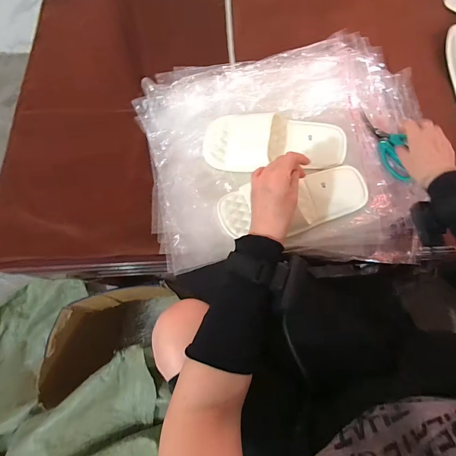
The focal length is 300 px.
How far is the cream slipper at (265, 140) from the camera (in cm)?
53.4
